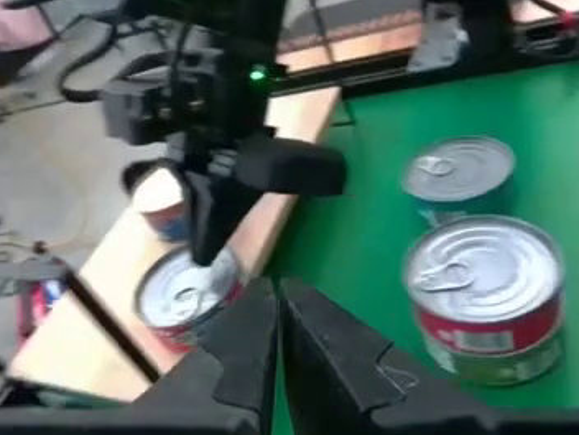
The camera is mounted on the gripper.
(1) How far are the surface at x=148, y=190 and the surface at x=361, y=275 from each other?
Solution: 8.2 inches
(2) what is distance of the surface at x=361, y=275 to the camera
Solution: 17.4 inches, roughly.
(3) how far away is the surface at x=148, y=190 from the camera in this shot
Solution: The camera is 19.4 inches from the surface at x=148, y=190.
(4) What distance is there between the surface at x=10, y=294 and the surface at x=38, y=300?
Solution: approx 39.6 inches
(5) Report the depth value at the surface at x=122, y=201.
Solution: The surface at x=122, y=201 sits about 97.5 inches away.
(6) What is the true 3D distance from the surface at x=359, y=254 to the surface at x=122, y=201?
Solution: That's roughly 86.4 inches.
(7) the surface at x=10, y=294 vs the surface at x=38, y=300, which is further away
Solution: The surface at x=10, y=294 is farther.
